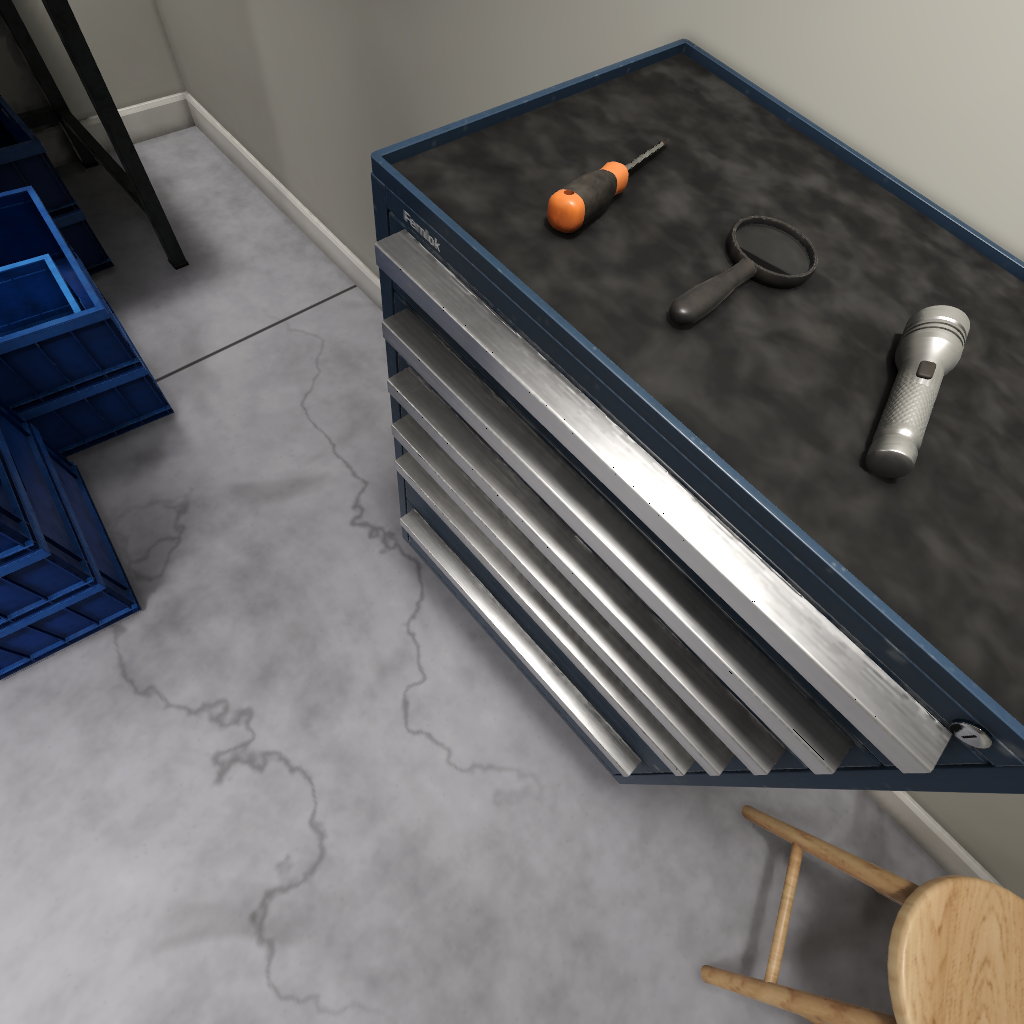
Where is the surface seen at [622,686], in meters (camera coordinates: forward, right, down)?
(0.718, 0.146, 0.231)

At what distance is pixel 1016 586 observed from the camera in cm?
38.3

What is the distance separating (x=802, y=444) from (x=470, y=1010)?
3.752 feet

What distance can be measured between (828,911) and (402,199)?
1489 mm

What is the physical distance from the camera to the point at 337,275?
1.708 metres

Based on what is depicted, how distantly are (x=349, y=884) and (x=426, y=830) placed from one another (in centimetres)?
16.4

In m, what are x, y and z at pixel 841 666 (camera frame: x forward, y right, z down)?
(0.372, 0.225, 0.106)

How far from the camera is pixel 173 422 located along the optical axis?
55.25 inches

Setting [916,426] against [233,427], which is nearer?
[916,426]

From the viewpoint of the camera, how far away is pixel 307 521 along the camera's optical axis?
4.391 feet

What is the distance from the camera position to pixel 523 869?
108.5 centimetres

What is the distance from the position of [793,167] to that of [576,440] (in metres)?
0.427

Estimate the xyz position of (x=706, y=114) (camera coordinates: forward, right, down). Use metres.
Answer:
(0.602, 0.216, -0.440)

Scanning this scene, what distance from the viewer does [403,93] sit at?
1069 millimetres

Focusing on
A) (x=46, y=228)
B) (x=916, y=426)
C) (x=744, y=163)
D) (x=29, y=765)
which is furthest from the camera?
(x=46, y=228)

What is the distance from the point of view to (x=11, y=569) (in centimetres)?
86.9

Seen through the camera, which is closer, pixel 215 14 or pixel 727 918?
pixel 727 918

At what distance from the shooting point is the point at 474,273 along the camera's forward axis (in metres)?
0.459

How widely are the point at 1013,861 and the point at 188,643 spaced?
1714mm

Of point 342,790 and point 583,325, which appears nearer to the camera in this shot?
point 583,325

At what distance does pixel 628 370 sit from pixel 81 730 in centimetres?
127.4

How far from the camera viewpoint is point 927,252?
54.7cm

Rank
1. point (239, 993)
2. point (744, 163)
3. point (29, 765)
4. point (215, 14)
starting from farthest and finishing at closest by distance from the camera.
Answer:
point (215, 14), point (29, 765), point (239, 993), point (744, 163)
